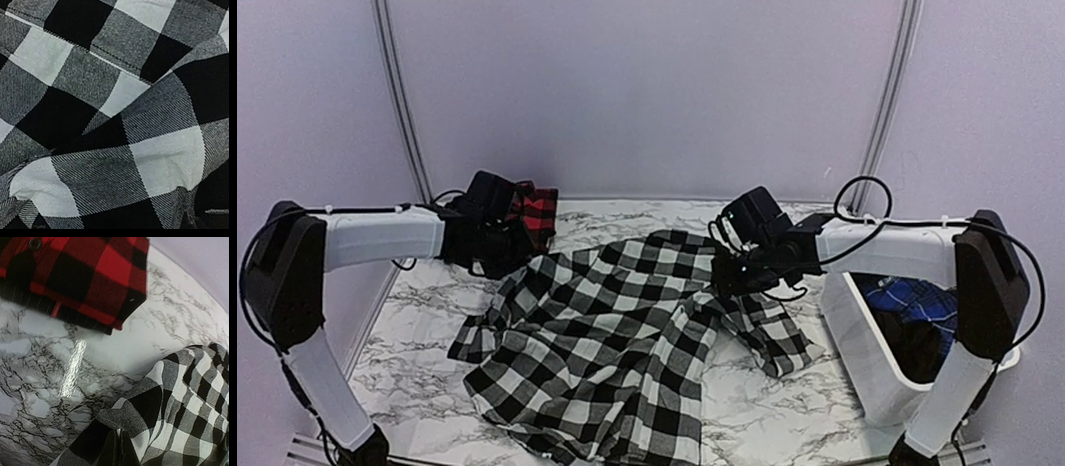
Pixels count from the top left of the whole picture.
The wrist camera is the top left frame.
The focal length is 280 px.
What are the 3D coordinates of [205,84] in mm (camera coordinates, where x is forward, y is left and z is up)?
(156, -53, 17)

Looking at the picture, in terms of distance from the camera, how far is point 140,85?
0.608ft

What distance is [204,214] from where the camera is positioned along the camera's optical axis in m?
0.16

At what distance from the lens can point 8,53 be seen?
0.625 feet

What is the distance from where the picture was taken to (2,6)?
19.5 cm

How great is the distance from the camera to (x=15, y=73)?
18.8 centimetres

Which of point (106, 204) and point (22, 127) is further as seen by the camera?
point (22, 127)

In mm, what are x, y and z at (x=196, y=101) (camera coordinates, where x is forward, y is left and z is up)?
(153, -46, 7)

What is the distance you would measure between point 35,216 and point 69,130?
6.1 centimetres

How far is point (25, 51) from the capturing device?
0.625 feet

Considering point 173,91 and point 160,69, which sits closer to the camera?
point 173,91

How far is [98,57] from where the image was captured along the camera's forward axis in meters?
0.19

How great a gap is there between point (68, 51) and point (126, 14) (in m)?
0.05

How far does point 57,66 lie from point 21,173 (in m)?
0.08

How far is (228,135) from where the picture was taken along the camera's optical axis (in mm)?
153

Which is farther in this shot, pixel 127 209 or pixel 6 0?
pixel 6 0

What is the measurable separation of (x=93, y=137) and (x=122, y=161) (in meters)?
0.02

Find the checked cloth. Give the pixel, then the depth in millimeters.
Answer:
[56,51], 190 millimeters
